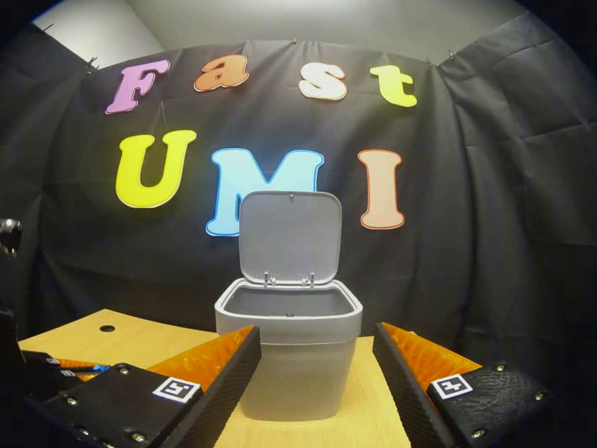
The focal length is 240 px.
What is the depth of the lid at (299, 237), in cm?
45.6
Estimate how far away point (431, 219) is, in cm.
78.6
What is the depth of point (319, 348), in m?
0.275
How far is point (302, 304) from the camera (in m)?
0.456
